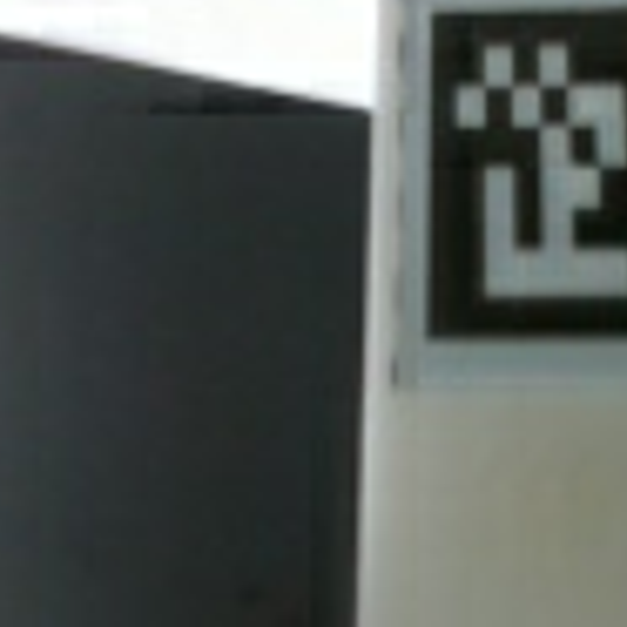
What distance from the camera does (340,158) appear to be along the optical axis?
23.8cm

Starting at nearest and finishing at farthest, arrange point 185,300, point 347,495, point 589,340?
1. point 589,340
2. point 185,300
3. point 347,495

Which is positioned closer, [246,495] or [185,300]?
[185,300]

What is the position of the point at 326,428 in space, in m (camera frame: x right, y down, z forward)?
(0.003, 0.017, 0.283)

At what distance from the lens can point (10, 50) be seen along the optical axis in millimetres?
238

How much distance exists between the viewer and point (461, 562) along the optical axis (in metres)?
0.08

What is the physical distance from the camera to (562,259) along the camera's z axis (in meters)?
0.09

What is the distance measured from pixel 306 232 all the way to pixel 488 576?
0.17 metres

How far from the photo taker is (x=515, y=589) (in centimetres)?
8.2

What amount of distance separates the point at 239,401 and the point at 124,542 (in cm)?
5.9

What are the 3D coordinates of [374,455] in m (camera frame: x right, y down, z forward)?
(0.005, 0.007, 0.087)

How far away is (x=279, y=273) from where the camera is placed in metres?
0.26

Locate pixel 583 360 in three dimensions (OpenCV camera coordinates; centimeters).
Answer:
(2.2, 0.2, 8.7)

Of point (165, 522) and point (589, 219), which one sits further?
point (165, 522)

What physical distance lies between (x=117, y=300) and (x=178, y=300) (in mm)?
15

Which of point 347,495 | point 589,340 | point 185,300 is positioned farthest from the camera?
point 347,495

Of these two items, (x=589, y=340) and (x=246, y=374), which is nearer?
(x=589, y=340)

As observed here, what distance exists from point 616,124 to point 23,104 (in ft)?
0.58

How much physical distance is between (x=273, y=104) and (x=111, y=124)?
36 millimetres

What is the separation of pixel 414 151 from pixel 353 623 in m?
0.24

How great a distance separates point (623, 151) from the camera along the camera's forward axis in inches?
3.63

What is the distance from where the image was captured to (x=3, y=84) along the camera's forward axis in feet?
0.80

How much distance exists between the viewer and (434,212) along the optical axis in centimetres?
9.4
